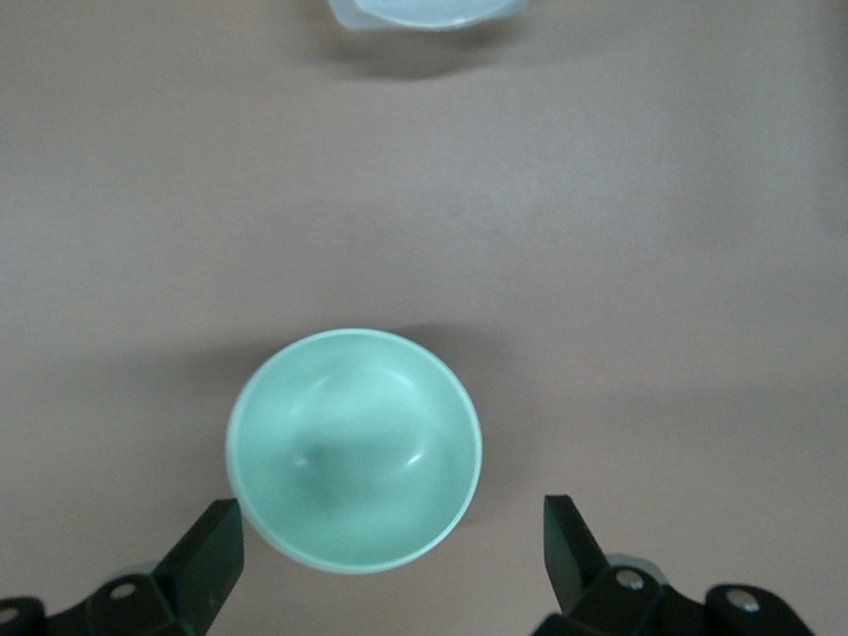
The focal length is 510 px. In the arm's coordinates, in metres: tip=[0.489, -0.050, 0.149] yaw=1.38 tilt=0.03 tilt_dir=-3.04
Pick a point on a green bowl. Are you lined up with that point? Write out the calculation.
Green bowl: at (354, 444)
Where the gripper would land: (408, 397)
Gap right in the picture ≈ -0.034 m
Gap up in the picture ≈ -0.029 m
Picture right, in the arm's axes = (cos(yaw), sin(yaw)) = (cos(1.38), sin(1.38)) = (0.190, 0.982)
Picture up, in the arm's axes = (-sin(yaw), cos(yaw)) = (-0.982, 0.190)
Move = gap right × picture right + gap up × picture up = -0.034 × (0.190, 0.982) + (-0.029) × (-0.982, 0.190) = (0.022, -0.039) m
Goal = tip + move = (0.489, -0.050) + (0.022, -0.039) = (0.511, -0.089) m
Distance to move = √(0.022² + (-0.039)²) = 0.045 m
Lined up (within 0.02 m)? 0.045 ≥ 0.02, so no
